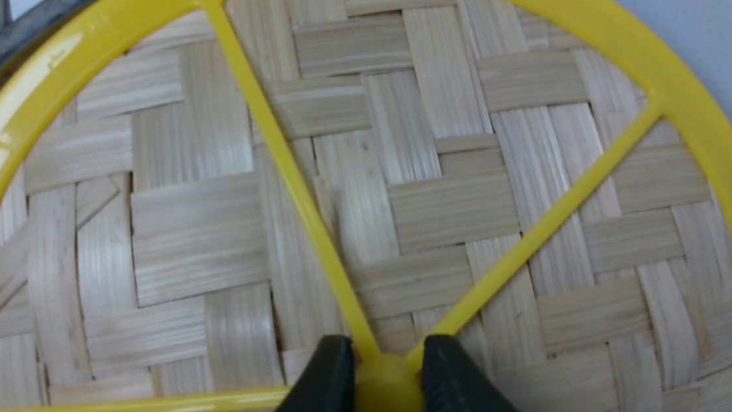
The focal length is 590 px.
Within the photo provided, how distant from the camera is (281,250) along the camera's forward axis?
110 millimetres

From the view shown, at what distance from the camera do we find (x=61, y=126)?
0.12 m

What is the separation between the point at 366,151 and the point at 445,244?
0.077 feet

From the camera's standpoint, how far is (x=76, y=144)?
0.375ft

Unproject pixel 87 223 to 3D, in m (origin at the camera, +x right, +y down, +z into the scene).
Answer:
(-0.050, 0.003, 0.109)

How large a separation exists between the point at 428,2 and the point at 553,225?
0.05 metres

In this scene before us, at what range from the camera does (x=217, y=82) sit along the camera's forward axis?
11.8 centimetres

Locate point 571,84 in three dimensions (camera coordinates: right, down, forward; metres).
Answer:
(0.043, -0.025, 0.124)

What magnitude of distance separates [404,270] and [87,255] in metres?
0.06

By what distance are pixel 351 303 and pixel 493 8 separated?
6.9 cm

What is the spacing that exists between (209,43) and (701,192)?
10.6 cm

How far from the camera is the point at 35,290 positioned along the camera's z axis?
107 millimetres

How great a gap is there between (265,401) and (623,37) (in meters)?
0.10

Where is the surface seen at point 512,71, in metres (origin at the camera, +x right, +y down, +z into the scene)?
(0.030, -0.027, 0.122)

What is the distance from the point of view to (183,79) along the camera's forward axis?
0.389 ft

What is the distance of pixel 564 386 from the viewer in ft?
0.36

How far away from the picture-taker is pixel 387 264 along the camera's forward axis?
0.365ft

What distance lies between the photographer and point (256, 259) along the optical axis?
10.9 cm
